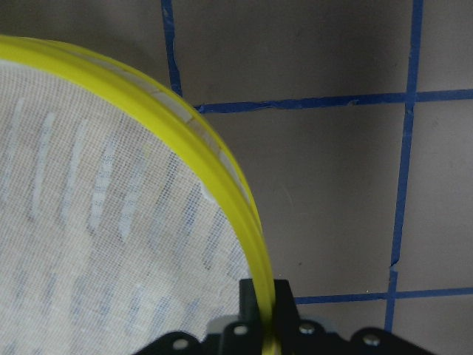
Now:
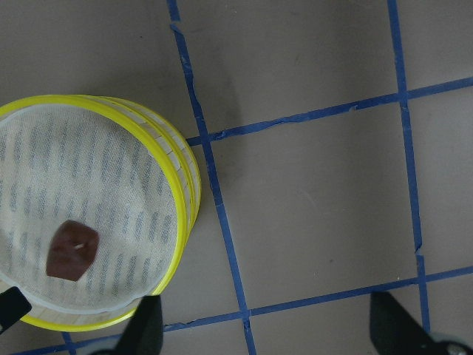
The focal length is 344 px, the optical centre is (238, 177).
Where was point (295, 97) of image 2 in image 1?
[289, 79]
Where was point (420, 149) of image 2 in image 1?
[417, 159]
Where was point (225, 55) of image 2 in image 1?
[215, 15]
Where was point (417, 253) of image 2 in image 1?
[392, 268]
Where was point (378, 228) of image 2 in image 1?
[355, 237]
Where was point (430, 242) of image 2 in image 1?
[407, 259]
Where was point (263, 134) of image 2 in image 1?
[247, 116]
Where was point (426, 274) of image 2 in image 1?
[397, 290]
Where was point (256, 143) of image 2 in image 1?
[237, 125]
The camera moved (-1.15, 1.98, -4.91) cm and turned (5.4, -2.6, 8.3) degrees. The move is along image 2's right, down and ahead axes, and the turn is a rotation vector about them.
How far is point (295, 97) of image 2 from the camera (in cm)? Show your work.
Same point in image 1: (289, 79)
Lens distortion: small
Without the rotation = (289, 79) rotated by (-5.4, 2.6, -8.3) degrees = (291, 105)
Parallax in y = 105 - 97 = 8 px, too small to triangulate
Depth ≈ 39.7 cm
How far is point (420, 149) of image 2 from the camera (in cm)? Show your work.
Same point in image 1: (417, 159)
Lens distortion: small
Without the rotation = (417, 159) rotated by (-5.4, 2.6, -8.3) degrees = (434, 164)
Parallax in y = 164 - 149 = 15 px
Pixels from centre = 164 - 177 = -13 px
Depth = (focal length * move down - pixels from centre * move ahead) / parallax = (344 * 1.98 - (-13) * (-4.91)) / 15 = (681.12 - 63.83) / 15 = 617.29 / 15 = 41.2 cm
